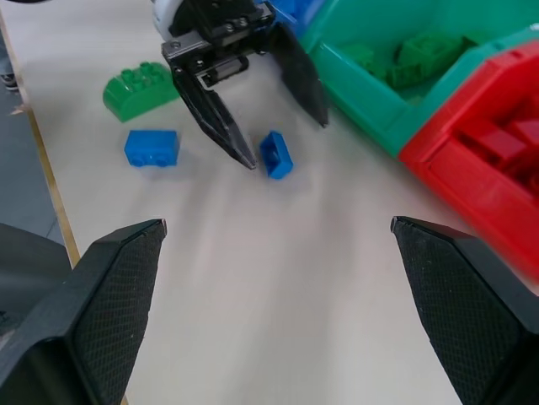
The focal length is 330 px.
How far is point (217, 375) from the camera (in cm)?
14.9
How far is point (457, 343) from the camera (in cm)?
7.1
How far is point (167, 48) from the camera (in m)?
0.186
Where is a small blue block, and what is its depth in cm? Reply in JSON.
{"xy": [148, 148], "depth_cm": 21.4}
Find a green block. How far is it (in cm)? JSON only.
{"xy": [141, 89], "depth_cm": 24.6}
